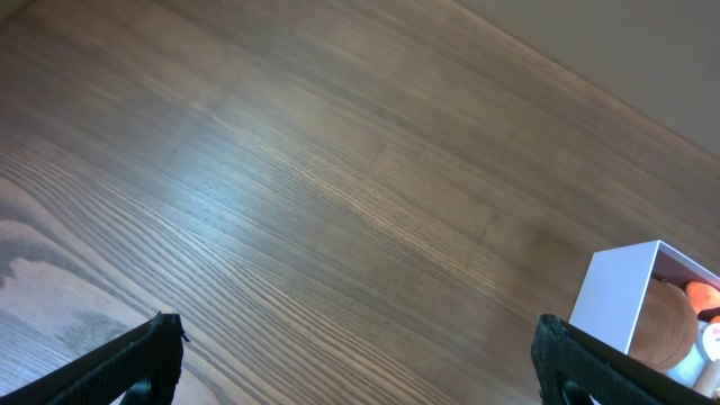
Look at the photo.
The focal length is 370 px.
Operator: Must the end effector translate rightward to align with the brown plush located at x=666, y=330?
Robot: yes
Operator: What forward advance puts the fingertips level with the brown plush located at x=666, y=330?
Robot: 20.6 centimetres
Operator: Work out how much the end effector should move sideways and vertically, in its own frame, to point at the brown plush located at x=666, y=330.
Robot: right: 31.4 centimetres; down: 20.8 centimetres
